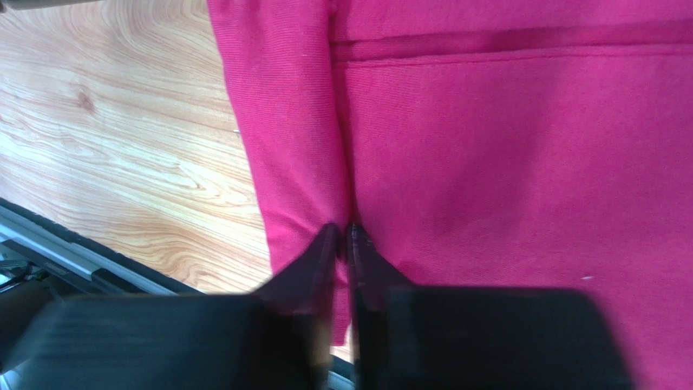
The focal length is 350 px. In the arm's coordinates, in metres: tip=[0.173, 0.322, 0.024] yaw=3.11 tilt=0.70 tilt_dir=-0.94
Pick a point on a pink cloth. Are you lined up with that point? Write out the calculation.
Pink cloth: pixel (472, 125)
Where the gripper would land if lowered straight down: (349, 226)
Gap right in the picture ≈ 0.048 m
Gap up in the picture ≈ 0.048 m
Picture right, in the arm's axes = (cos(yaw), sin(yaw)) = (cos(3.11), sin(3.11)) = (-1.000, 0.032)
Picture up, in the arm's axes = (-sin(yaw), cos(yaw)) = (-0.032, -1.000)
Move = gap right * picture right + gap up * picture up = 0.048 * (-1.000, 0.032) + 0.048 * (-0.032, -1.000) = (-0.050, -0.046) m
Goal = tip + move = (0.173, 0.322) + (-0.050, -0.046) = (0.123, 0.276) m
Distance to move = sqrt((-0.050)^2 + (-0.046)^2) = 0.068 m
Lined up (within 0.02 m)? 0.068 >= 0.02, so no
